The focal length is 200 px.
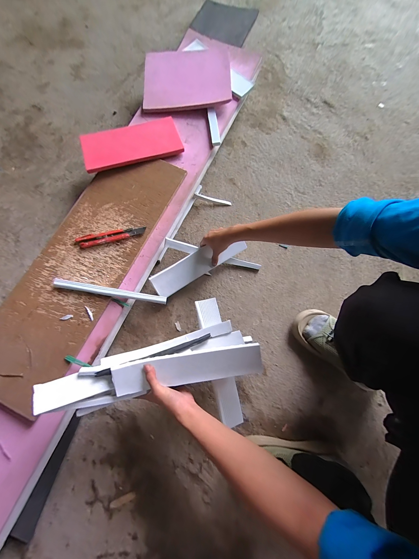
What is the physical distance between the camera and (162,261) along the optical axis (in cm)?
59.0

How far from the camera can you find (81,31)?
791 mm

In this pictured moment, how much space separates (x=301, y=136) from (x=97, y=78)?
0.757 m

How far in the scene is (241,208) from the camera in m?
0.622

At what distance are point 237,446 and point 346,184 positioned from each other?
75.5 cm

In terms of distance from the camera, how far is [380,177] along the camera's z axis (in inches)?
25.55

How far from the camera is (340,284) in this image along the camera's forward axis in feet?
1.886

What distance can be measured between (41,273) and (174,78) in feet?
2.205

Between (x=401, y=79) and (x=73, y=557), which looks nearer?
(x=73, y=557)

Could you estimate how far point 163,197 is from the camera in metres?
0.557

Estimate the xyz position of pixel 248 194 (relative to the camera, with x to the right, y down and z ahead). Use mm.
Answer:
(121, -264, 630)

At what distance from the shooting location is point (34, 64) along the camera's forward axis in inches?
29.34

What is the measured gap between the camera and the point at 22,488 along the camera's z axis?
1.402 feet

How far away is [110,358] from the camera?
392 millimetres

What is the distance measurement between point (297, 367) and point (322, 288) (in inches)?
8.82

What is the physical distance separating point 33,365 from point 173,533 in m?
0.478

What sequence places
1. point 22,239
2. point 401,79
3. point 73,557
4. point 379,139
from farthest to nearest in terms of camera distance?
1. point 401,79
2. point 379,139
3. point 22,239
4. point 73,557

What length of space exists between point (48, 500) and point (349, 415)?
725 millimetres

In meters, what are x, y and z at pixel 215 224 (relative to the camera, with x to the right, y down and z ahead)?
(0.018, -0.164, 0.613)

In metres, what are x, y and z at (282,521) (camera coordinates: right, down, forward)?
(0.082, 0.273, 0.229)

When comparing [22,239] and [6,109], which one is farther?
[6,109]

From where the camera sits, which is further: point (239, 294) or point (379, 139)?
point (379, 139)

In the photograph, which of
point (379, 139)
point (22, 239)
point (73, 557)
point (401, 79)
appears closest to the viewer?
point (73, 557)
